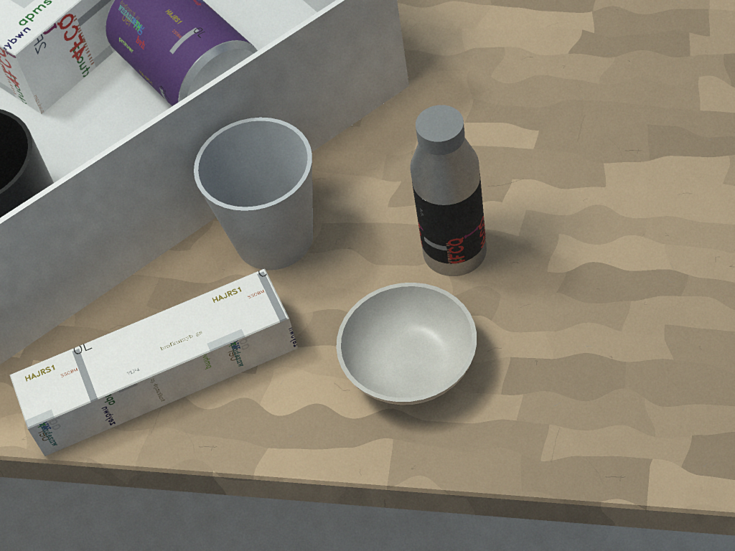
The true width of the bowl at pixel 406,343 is 90 millimetres.
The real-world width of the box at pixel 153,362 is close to 57 millimetres.
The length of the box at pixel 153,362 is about 180 millimetres.
